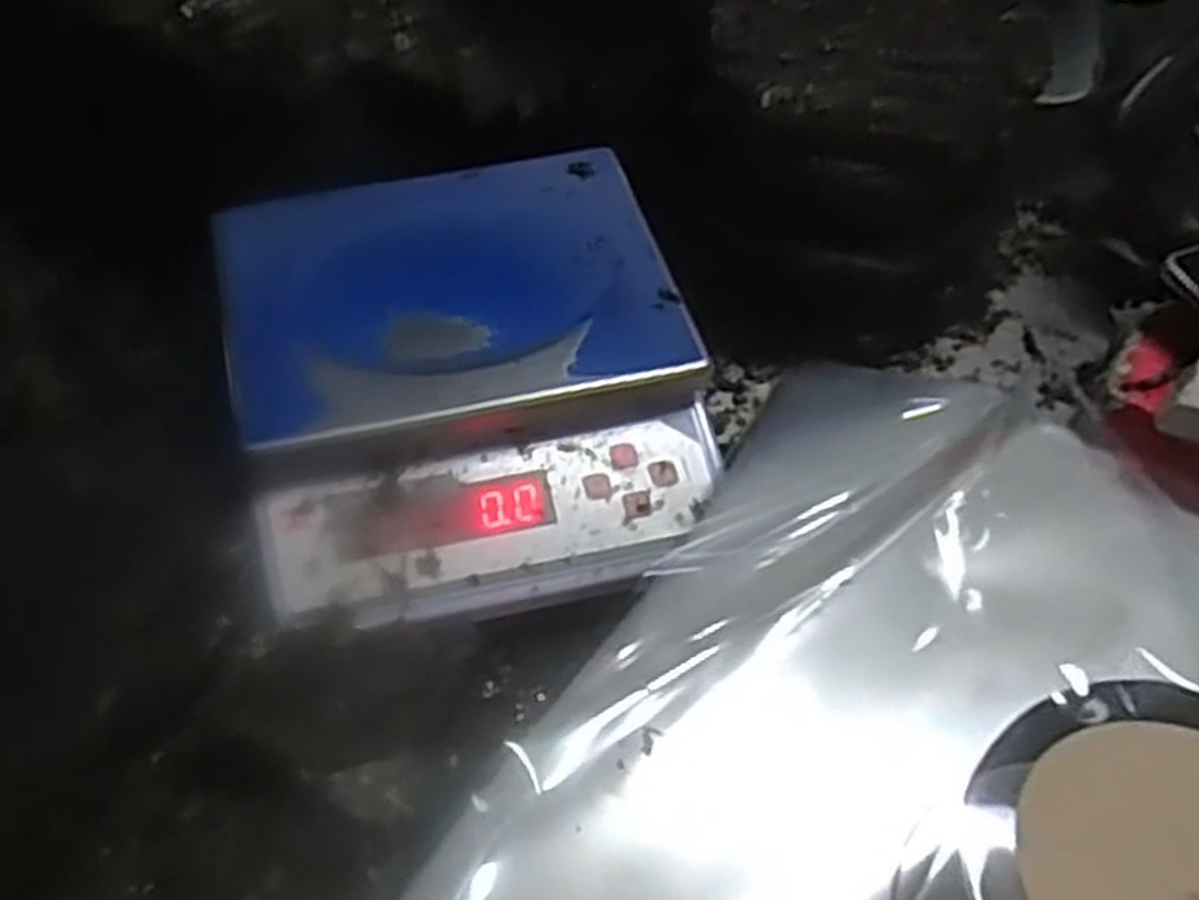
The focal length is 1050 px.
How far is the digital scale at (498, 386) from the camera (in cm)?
63.7
